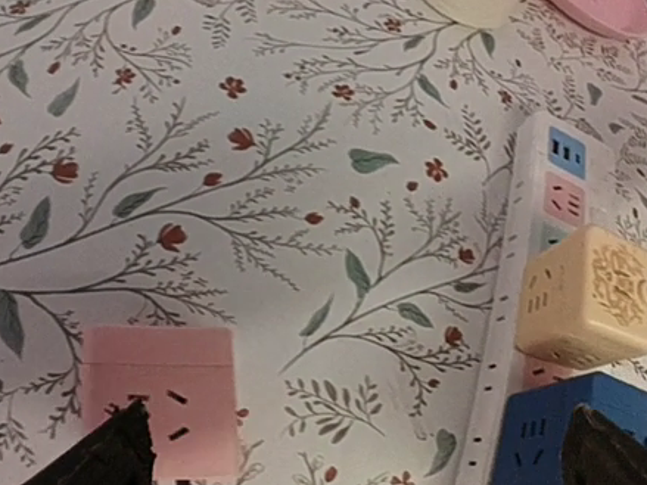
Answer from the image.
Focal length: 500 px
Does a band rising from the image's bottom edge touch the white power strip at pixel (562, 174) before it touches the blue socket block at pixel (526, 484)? No.
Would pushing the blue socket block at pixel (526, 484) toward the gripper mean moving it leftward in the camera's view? Yes.
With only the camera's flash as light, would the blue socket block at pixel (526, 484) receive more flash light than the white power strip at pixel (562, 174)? Yes.
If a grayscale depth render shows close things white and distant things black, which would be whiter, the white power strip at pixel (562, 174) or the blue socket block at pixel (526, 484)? The blue socket block.
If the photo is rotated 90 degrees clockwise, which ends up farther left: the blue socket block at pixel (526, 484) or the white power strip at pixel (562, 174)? The blue socket block.
